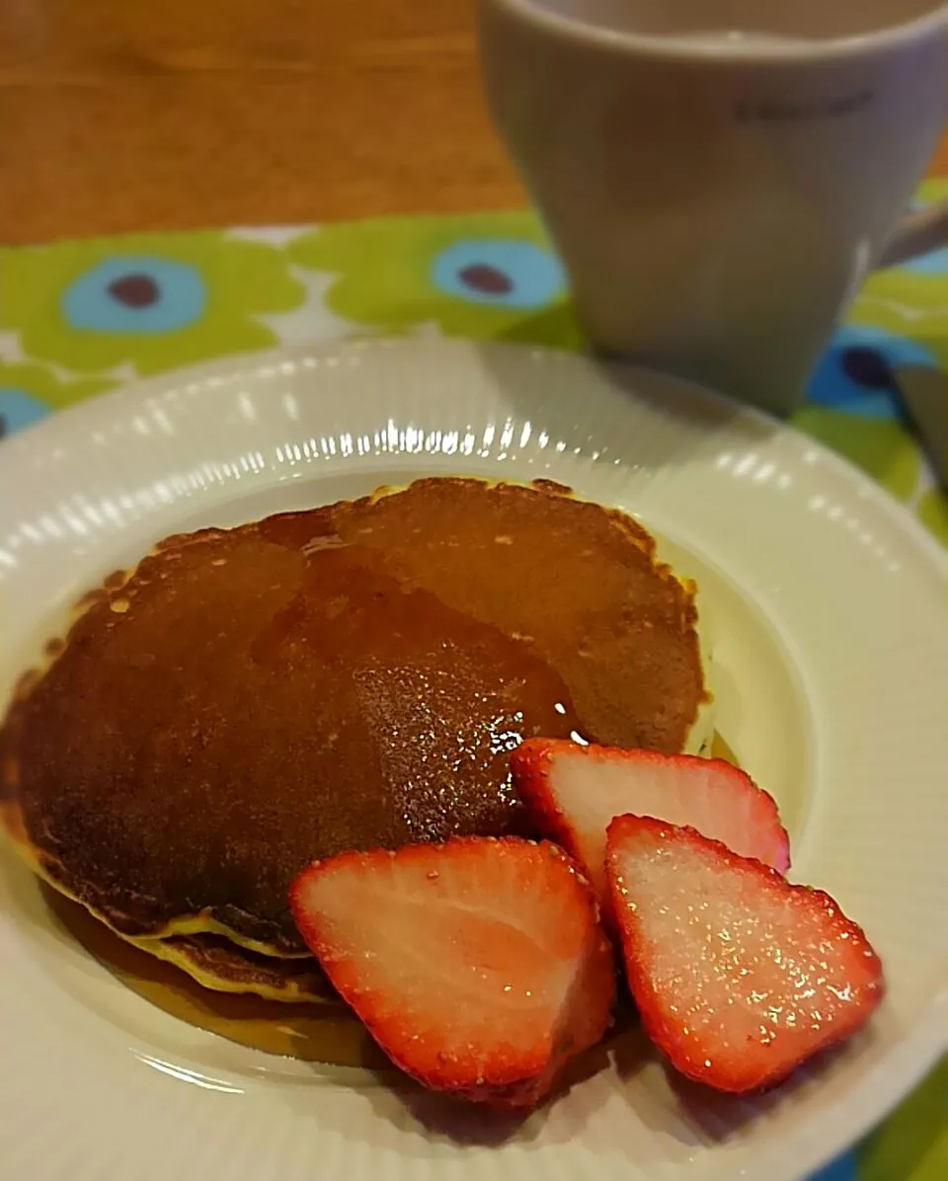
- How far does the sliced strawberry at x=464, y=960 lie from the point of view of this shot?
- 21.4 cm
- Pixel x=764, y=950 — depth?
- 21.2 cm
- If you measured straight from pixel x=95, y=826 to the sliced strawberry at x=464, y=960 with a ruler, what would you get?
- 5.5 cm
